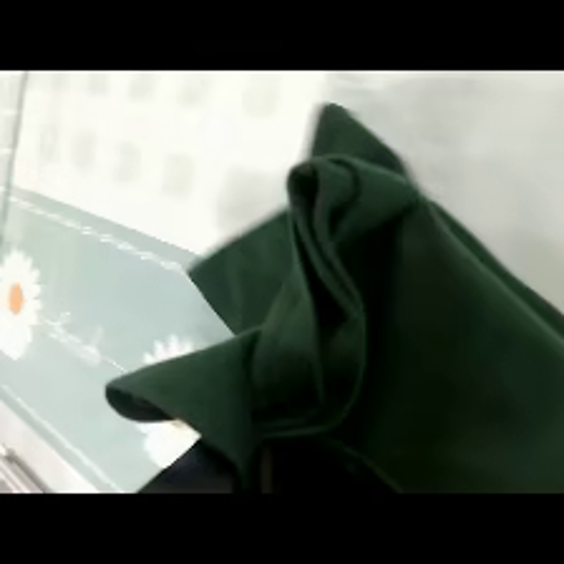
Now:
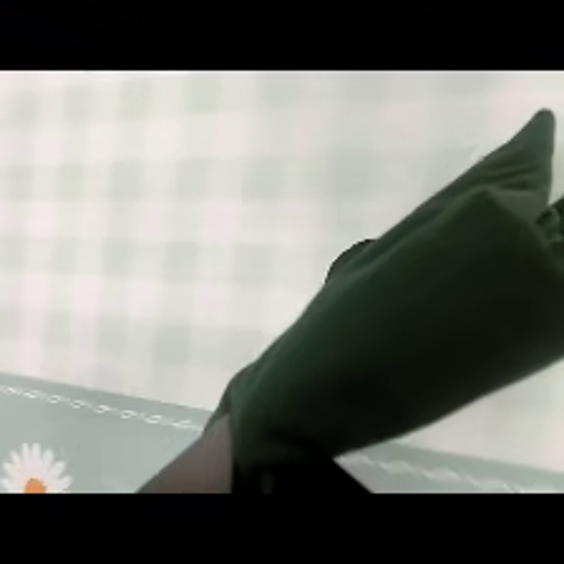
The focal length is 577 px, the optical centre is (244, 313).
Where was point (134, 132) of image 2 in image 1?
out of view
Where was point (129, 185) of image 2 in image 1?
out of view
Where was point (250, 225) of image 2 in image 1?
out of view
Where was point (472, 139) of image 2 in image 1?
out of view
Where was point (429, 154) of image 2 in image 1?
out of view
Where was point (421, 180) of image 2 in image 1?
out of view
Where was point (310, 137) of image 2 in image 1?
out of view
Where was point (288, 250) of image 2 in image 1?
out of view
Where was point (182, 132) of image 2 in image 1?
out of view
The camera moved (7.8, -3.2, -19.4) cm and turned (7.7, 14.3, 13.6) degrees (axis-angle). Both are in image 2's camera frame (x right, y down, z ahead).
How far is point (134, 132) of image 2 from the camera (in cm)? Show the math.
Same point in image 1: out of view, so can't triangulate
Estimated depth ≈ 57.7 cm
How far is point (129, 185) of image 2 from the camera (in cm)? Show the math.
Same point in image 1: out of view, so can't triangulate
Estimated depth ≈ 58.2 cm
